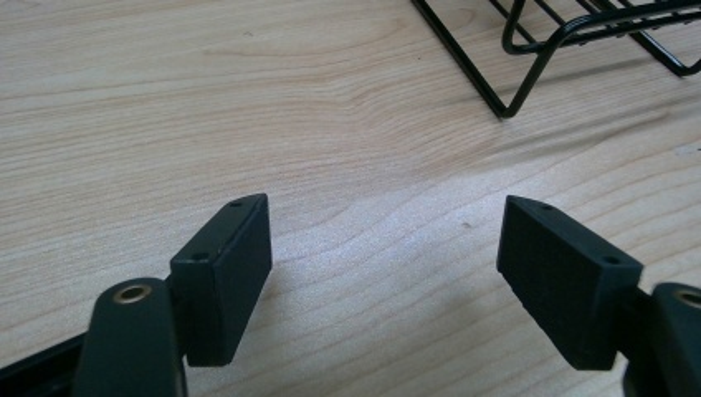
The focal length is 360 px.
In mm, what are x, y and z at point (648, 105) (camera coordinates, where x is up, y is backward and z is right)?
(43, -165, 139)

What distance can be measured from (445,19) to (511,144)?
8.5 cm

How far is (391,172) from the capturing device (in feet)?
0.439

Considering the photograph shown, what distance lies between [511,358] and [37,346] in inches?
5.17

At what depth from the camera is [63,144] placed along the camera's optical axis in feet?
0.422

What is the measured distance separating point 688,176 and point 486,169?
85 mm

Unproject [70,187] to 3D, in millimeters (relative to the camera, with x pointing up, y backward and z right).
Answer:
(3, -120, -94)

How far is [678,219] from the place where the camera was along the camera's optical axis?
0.133 metres

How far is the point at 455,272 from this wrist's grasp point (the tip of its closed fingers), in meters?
0.030

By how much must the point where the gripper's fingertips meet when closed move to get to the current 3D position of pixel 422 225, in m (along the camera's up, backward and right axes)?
(-0.003, -0.011, 0.015)

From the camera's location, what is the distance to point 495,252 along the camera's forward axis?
120mm

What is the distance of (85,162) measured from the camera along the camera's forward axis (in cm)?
12.5

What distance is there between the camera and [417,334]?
105 millimetres

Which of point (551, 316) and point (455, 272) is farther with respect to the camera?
point (455, 272)

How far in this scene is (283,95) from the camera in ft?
0.492

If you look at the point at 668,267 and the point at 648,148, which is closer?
the point at 668,267

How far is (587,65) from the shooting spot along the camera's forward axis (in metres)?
0.176

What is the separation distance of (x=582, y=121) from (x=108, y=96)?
0.199 metres

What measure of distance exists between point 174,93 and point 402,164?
0.097 metres

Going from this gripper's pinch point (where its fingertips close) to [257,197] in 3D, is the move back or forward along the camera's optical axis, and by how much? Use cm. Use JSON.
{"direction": "back", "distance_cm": 2.2}

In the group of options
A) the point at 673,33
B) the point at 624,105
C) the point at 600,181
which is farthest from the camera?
the point at 673,33

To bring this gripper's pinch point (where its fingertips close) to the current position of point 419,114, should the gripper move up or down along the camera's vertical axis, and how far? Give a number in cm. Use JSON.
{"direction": "up", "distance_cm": 4.1}

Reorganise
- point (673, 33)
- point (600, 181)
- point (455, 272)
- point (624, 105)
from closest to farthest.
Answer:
point (455, 272) → point (600, 181) → point (624, 105) → point (673, 33)

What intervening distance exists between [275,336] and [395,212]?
56mm

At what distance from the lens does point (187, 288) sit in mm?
65

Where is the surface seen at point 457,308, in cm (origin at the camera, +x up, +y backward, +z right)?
(-3.4, -11.0, 3.3)

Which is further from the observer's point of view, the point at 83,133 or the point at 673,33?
the point at 673,33
